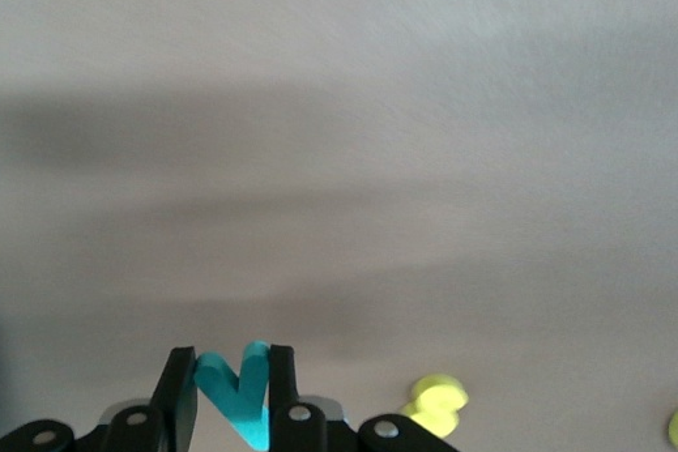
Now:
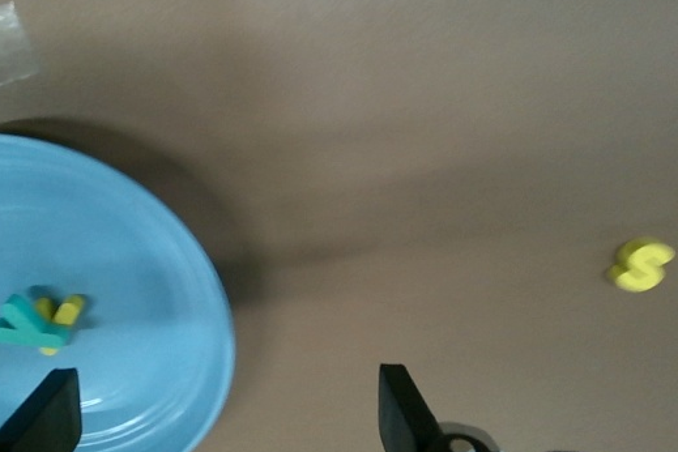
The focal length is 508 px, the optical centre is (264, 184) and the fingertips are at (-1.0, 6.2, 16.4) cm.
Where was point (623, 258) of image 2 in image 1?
[416, 396]
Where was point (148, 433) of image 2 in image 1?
out of view
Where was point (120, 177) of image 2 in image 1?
out of view
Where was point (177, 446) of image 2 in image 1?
out of view
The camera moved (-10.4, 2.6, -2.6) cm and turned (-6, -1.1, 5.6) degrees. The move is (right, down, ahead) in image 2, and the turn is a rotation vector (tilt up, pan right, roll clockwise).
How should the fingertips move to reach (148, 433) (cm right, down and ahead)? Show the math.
In image 1: out of view, so can't triangulate
Estimated depth ≈ 26.3 cm
Right of the camera = (x − centre x) × depth ÷ focal length = (148 − 264) × 26.3 ÷ 508 = -6.0 cm
Down from the camera = (y − centre y) × depth ÷ focal length = (433 − 184) × 26.3 ÷ 508 = 12.9 cm
Offset = (right, down, depth) − fingertips = (-6.0, 12.9, 26.3) − (-1.0, 6.2, 16.4) = (-5.0, 6.7, 9.9) cm
Between the fingers? no
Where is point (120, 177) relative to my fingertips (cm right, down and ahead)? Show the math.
In image 1: out of view, so can't triangulate
Estimated depth ≈ 20.3 cm
Right of the camera = (x − centre x) × depth ÷ focal length = (120 − 264) × 20.3 ÷ 508 = -5.8 cm
Down from the camera = (y − centre y) × depth ÷ focal length = (177 − 184) × 20.3 ÷ 508 = -0.3 cm
Offset = (right, down, depth) − fingertips = (-5.8, -0.3, 20.3) − (-1.0, 6.2, 16.4) = (-4.8, -6.5, 3.9) cm
Between the fingers? no
